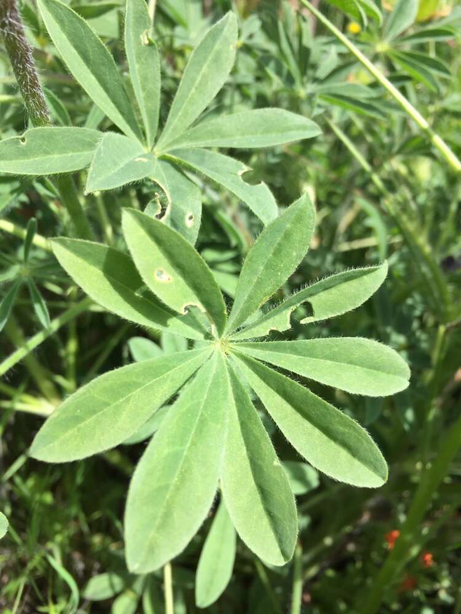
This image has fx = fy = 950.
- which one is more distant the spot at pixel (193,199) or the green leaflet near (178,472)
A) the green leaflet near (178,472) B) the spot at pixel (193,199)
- B
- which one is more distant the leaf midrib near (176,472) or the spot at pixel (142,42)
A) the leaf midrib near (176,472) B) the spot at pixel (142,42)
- B
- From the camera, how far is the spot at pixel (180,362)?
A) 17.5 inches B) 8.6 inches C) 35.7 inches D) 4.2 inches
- B
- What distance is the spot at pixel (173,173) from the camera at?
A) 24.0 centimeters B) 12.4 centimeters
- A
